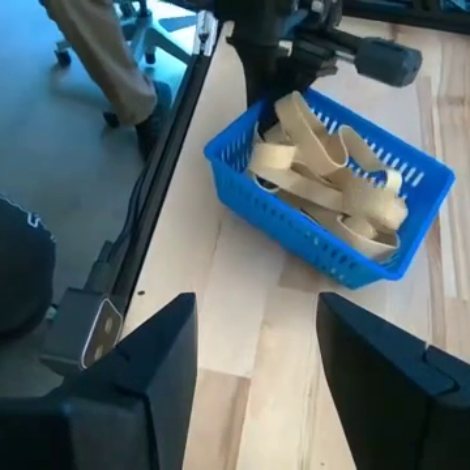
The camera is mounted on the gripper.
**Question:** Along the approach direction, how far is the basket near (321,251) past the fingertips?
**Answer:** 178 millimetres

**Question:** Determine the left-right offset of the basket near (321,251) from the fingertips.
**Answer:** 56 millimetres right

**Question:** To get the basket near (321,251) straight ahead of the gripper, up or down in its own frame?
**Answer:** down

